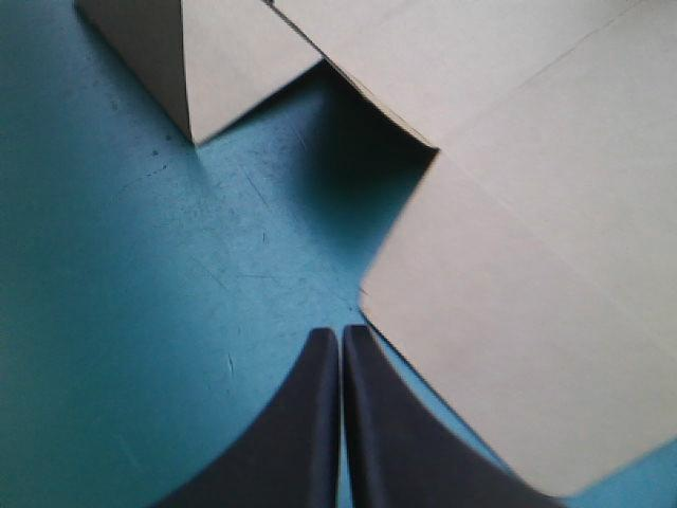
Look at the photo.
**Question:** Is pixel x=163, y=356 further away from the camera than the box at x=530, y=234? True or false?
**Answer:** False

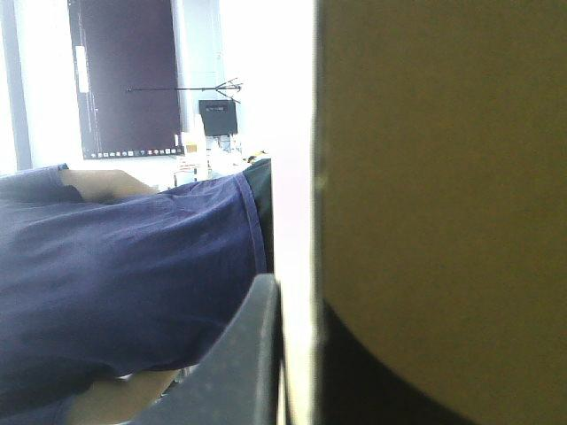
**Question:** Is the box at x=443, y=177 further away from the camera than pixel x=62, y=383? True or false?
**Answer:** False

